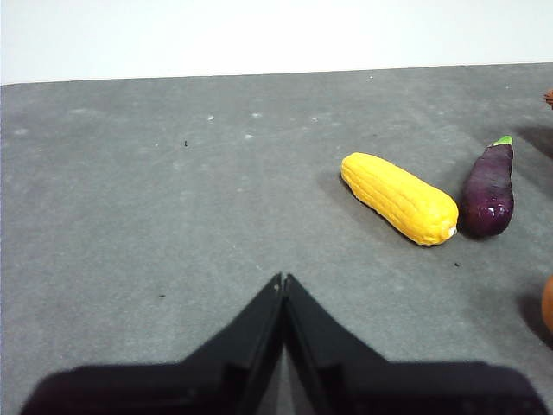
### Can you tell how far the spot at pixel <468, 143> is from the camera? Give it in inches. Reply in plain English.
18.6 in or so.

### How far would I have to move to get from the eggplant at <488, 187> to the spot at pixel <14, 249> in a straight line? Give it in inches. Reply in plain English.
Best guess: 15.1 in.

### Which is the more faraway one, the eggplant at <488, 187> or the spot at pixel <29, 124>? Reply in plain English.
The spot at pixel <29, 124> lies farther out.

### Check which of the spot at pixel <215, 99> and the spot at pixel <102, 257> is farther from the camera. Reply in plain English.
The spot at pixel <215, 99>, by depth.

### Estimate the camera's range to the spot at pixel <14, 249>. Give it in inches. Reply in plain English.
12.1 in from the camera.

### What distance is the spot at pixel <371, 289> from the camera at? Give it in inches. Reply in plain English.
I'd estimate 10.9 in.

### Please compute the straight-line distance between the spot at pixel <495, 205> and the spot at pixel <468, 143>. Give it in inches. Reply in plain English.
It comes to 7.6 in.

